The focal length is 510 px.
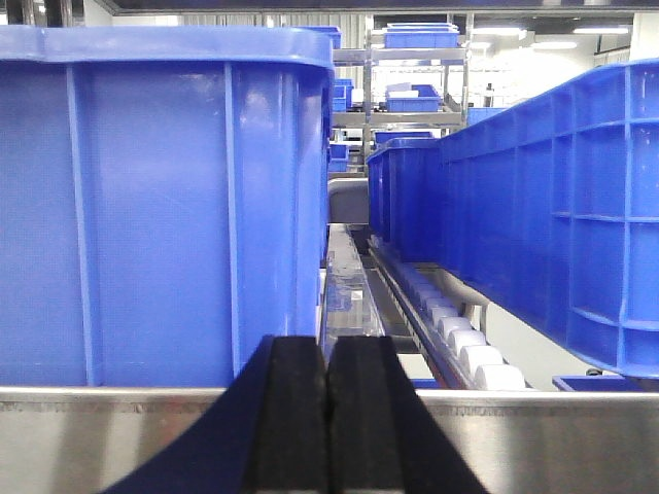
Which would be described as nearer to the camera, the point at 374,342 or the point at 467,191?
the point at 374,342

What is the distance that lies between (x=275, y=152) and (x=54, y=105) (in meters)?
0.100

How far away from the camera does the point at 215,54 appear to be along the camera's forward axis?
19.4cm

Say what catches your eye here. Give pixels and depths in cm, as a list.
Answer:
- steel lip (102, 432): 23.7 cm
- blue crate (154, 206): 23.4 cm

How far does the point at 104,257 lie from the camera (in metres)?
0.239

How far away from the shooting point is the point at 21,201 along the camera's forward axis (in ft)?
0.761

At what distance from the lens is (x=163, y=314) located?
0.800 ft

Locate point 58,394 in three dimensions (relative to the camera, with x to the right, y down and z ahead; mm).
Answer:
(-116, 75, 225)

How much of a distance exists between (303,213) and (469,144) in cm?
32.0

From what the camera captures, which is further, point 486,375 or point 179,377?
point 486,375

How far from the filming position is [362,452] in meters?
0.074

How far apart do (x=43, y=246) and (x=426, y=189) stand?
567mm

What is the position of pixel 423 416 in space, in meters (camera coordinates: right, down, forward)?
(0.017, 0.031, 0.082)

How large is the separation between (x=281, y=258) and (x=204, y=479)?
6.88 inches

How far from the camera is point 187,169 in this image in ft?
0.748

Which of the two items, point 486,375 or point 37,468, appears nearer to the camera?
point 37,468

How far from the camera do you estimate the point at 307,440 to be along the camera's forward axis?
78 millimetres

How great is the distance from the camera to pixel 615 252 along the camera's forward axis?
0.278 metres
